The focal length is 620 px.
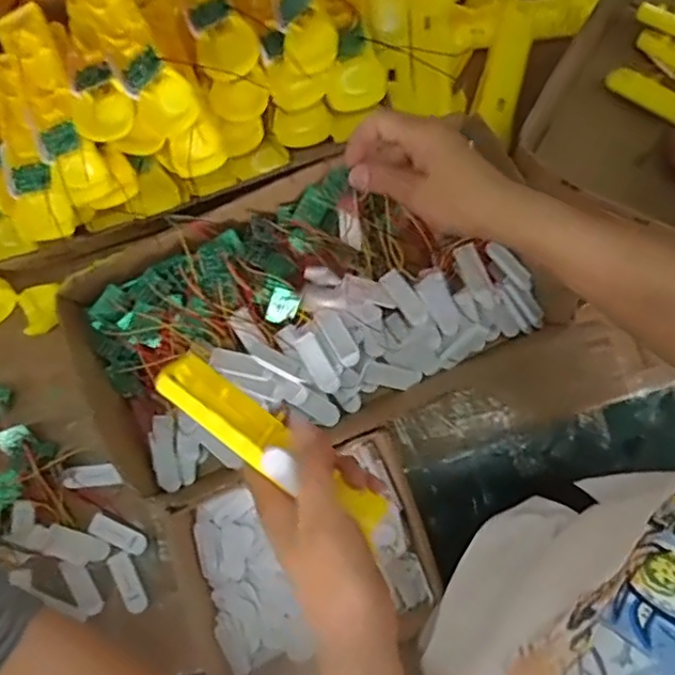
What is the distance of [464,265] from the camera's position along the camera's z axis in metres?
0.58

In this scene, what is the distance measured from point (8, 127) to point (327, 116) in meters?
0.28

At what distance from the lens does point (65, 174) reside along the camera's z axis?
53.1 cm

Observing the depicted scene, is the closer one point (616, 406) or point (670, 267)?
point (670, 267)

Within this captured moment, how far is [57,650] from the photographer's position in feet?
1.49

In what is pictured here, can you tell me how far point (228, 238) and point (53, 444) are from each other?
0.26 metres

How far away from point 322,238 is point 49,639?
395 millimetres

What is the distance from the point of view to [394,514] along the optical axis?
0.58 meters

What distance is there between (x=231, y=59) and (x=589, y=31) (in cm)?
36.2

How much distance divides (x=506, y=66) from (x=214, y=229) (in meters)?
0.34

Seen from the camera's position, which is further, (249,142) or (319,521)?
(249,142)

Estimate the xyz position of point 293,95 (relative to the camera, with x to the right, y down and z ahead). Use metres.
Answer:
(-0.039, -0.214, 0.552)

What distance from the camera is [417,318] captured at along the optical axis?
58.0 centimetres

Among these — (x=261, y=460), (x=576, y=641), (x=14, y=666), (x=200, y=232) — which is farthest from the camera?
(x=200, y=232)

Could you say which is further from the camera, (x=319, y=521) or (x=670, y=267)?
(x=670, y=267)

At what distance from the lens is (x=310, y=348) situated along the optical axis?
566mm

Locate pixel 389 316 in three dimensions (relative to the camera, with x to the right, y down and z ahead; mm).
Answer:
(49, -20, 595)

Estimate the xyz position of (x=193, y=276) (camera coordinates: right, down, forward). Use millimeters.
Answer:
(-129, -55, 559)

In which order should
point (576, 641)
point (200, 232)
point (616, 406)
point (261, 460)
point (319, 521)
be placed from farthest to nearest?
point (616, 406) → point (200, 232) → point (261, 460) → point (319, 521) → point (576, 641)

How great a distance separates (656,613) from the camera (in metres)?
0.22

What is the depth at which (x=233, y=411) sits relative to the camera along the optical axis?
395 millimetres

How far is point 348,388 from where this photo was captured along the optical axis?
59.1 cm

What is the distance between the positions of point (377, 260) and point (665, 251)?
0.27 metres
